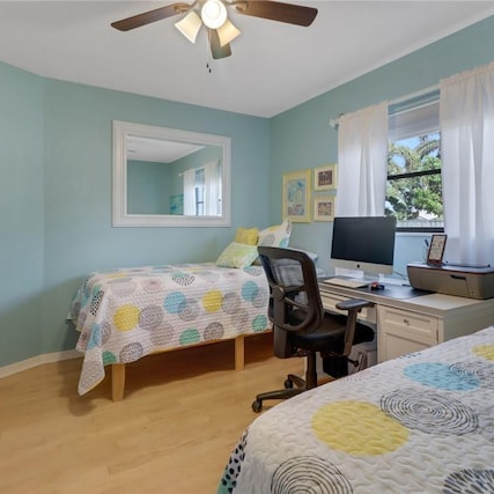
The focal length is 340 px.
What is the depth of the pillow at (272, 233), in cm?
330.9
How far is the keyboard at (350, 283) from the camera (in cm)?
230.9
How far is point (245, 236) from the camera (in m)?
3.52
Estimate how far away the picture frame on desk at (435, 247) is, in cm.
216.0
